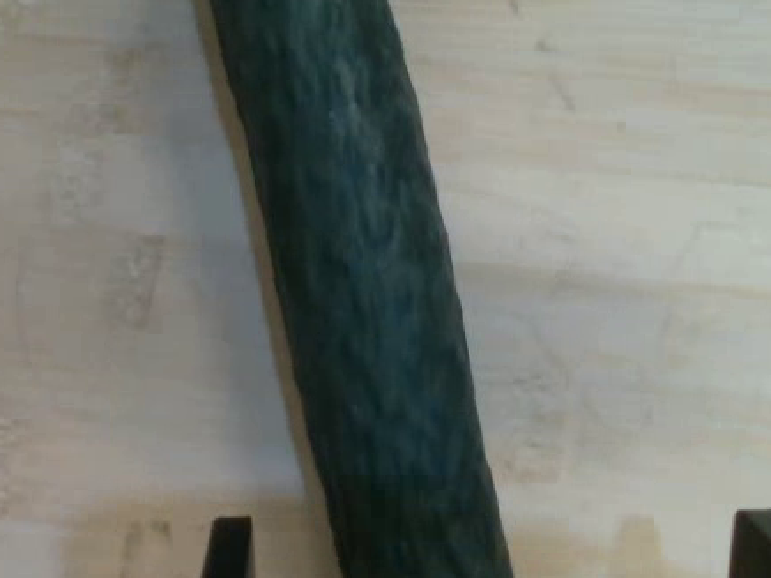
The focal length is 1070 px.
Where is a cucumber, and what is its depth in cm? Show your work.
Position in the image: (312, 52)
Edges: (289, 341), (458, 303)
Size in pixels = sqrt((458 - 289)**2 + (341 - 303)**2) = 173 px
True size ~ 3.3 cm
Depth = focal length * true size / size in pixels = 1070 * 3.3 / 173 = 20.4 cm
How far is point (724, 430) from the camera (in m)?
0.23
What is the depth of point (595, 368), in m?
0.23
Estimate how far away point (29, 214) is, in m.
0.25
